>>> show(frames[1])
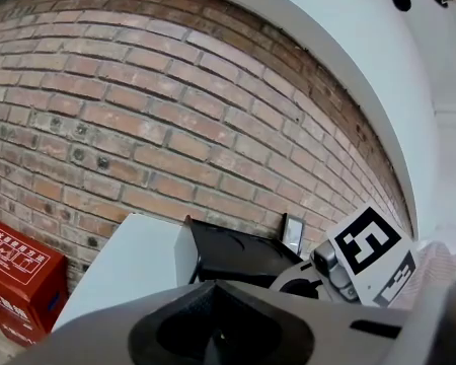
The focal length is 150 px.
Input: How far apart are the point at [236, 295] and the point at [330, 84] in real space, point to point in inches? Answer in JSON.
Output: {"value_in": 29.0}
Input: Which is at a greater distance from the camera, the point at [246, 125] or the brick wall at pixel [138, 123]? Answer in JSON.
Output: {"value": "point at [246, 125]"}
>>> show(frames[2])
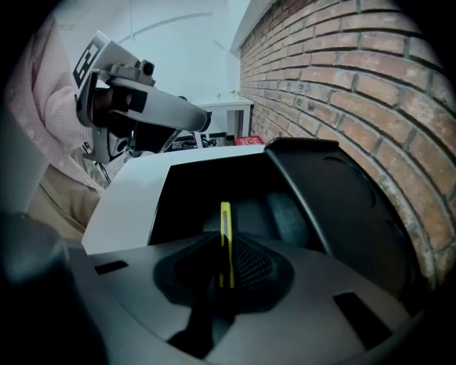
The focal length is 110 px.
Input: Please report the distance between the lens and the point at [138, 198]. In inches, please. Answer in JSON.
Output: {"value_in": 6.5}
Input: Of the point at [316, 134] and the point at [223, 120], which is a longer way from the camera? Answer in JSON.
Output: {"value": "point at [223, 120]"}
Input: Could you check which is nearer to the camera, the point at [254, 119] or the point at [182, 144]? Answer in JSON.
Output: {"value": "point at [254, 119]"}
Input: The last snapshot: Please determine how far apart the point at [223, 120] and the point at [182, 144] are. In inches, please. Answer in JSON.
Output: {"value_in": 30.9}
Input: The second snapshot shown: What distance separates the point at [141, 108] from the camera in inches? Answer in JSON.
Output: {"value_in": 2.6}
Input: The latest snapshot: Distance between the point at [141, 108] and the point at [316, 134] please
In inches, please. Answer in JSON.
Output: {"value_in": 17.2}
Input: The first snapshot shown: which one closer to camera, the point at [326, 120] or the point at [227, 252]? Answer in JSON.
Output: {"value": "point at [227, 252]"}
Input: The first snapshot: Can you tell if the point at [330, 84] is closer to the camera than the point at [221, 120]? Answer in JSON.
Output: {"value": false}
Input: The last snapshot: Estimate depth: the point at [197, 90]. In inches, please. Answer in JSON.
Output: {"value_in": 50.7}
